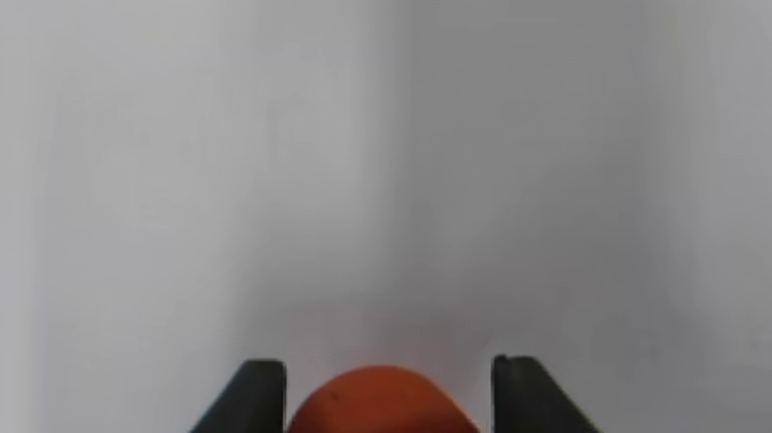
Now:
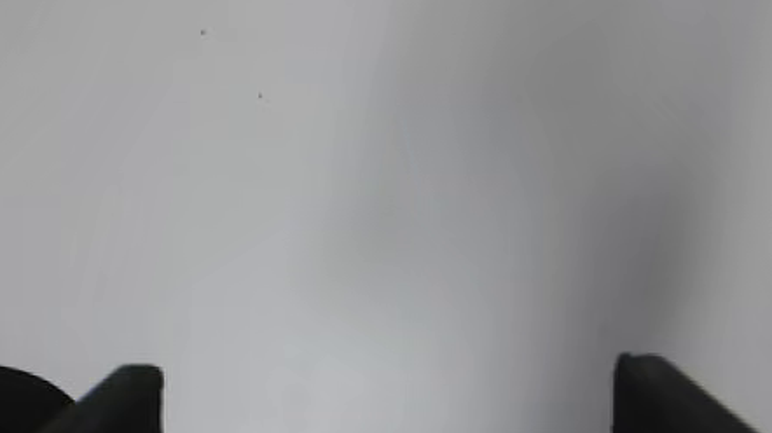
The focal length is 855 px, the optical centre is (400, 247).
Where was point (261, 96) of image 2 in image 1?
out of view
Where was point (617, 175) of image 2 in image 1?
out of view
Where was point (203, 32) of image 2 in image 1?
out of view
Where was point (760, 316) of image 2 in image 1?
out of view
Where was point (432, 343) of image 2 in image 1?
out of view
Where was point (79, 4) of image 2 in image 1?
out of view
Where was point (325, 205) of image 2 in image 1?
out of view
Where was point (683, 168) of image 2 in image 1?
out of view
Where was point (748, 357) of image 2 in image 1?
out of view
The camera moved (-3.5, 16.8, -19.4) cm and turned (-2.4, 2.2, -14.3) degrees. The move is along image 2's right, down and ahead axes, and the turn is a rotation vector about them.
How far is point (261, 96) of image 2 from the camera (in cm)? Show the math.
Same point in image 1: out of view, so can't triangulate
Depth ≈ 32.6 cm
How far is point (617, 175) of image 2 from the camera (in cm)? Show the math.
Same point in image 1: out of view, so can't triangulate
Depth ≈ 32.2 cm
